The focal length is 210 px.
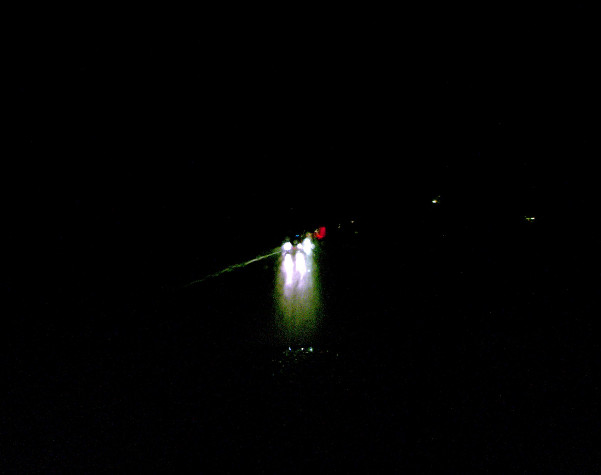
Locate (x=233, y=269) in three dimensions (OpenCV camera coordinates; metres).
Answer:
(-3.93, 1.68, 12.10)

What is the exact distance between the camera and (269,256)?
2061 centimetres

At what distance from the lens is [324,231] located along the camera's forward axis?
79.9 m

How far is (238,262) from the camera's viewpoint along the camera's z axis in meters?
16.6

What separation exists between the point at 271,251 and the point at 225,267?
13.3 meters

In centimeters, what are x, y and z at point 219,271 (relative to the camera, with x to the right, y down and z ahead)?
(-449, 174, 1158)

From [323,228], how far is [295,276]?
71.2m

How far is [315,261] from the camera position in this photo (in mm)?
14900

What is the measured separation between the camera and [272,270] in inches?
466

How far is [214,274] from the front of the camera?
10771mm

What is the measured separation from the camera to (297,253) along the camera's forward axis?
22812 millimetres

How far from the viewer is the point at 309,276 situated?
912cm

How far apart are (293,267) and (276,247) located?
73.8 ft

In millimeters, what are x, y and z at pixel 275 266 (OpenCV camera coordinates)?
(-1614, 1668, 13167)

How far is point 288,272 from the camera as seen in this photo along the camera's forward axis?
10821 mm
